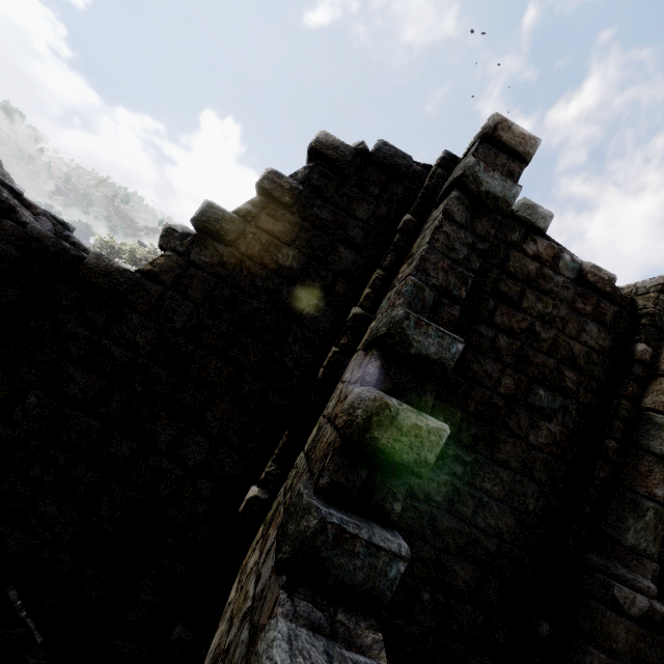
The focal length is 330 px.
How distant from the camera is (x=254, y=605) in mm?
2443

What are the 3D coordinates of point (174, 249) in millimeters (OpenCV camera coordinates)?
(-2206, -1158, 4660)

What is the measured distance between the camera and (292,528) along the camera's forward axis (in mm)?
2334

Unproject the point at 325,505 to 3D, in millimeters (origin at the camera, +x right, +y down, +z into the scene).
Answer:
(-50, 1282, 2449)

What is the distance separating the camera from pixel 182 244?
184 inches

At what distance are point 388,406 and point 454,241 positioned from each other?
2.46 meters

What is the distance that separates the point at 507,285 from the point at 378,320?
2891 mm

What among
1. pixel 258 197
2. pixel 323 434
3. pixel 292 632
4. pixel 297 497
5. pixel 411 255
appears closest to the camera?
pixel 292 632

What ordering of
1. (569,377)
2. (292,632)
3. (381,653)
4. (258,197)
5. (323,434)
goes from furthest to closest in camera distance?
(569,377) > (258,197) > (323,434) > (381,653) > (292,632)

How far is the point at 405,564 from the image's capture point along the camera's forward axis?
233 cm

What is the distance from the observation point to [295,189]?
4977 mm

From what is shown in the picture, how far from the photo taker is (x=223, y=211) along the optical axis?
474cm

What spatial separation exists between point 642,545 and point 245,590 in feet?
16.8

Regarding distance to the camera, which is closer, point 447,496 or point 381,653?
point 381,653

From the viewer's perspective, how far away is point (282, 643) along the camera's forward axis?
1611mm

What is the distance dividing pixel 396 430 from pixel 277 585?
1332 millimetres

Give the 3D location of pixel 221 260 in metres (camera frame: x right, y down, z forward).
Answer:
(-1.58, -1.01, 4.74)

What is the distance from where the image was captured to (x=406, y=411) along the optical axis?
8.86ft

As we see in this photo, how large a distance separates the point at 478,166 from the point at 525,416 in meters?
3.70

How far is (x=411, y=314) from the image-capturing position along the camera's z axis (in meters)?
3.35

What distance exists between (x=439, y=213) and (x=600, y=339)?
12.2 ft

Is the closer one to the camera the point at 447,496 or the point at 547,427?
the point at 447,496

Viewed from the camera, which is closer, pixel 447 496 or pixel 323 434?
pixel 323 434
